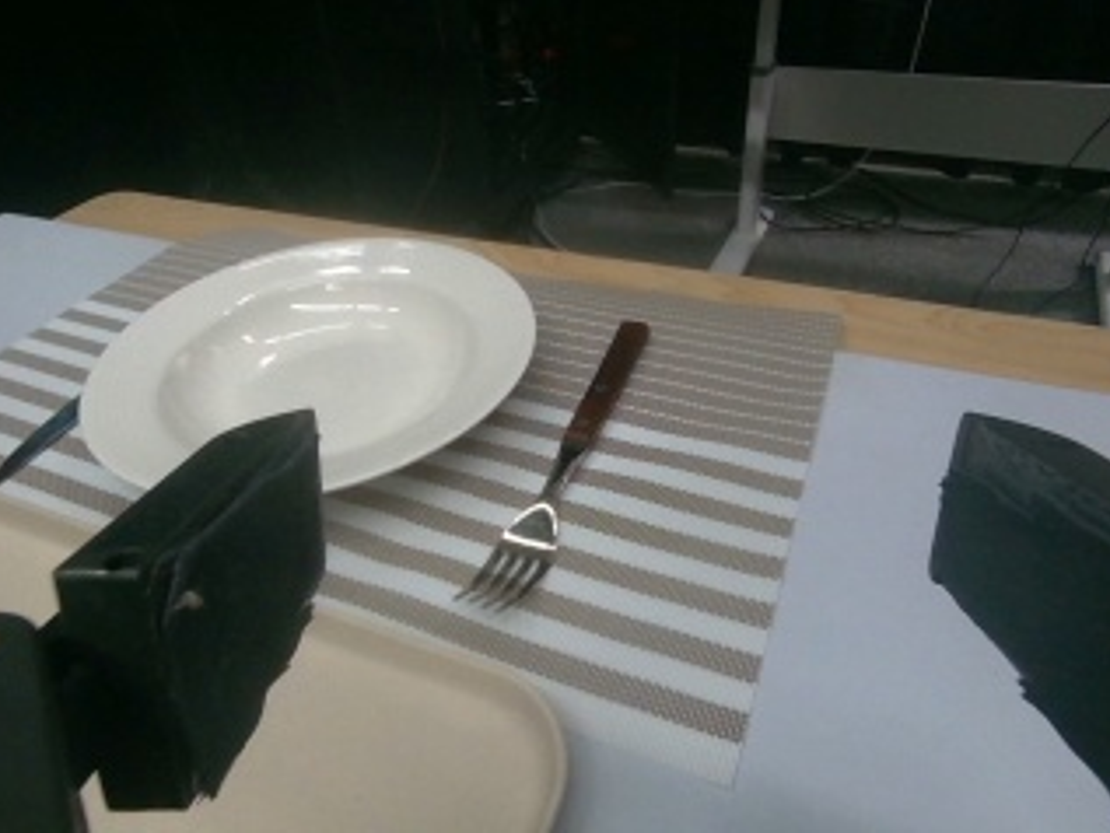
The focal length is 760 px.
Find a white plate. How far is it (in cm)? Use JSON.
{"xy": [376, 330], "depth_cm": 41.8}
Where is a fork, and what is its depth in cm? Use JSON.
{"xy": [519, 561], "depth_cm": 30.0}
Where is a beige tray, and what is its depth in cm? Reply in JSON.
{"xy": [407, 740], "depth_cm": 24.4}
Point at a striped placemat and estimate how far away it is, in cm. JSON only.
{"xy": [639, 631], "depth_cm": 27.3}
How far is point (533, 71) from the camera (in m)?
1.934
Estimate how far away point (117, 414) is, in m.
0.340
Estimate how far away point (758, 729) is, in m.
0.242
